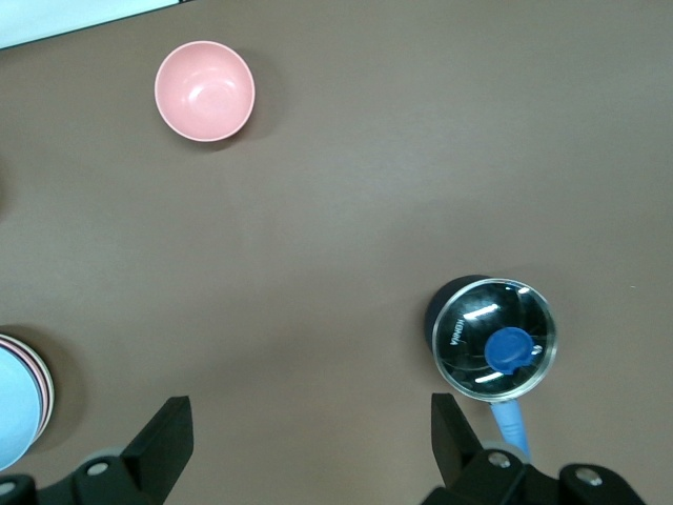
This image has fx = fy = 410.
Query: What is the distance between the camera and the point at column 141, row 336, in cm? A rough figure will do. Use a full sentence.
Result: The point at column 141, row 336 is at a depth of 63 centimetres.
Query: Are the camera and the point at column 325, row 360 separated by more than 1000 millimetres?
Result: no
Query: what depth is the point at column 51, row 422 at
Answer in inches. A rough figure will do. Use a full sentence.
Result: The range from the camera to the point at column 51, row 422 is 25 inches.
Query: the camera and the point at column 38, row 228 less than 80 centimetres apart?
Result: yes
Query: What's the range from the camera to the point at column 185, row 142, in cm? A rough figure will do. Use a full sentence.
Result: From where the picture was taken, the point at column 185, row 142 is about 61 centimetres away.
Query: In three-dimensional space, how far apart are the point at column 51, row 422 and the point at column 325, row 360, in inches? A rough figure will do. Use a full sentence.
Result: A string stretched from the point at column 51, row 422 to the point at column 325, row 360 would measure 18 inches.
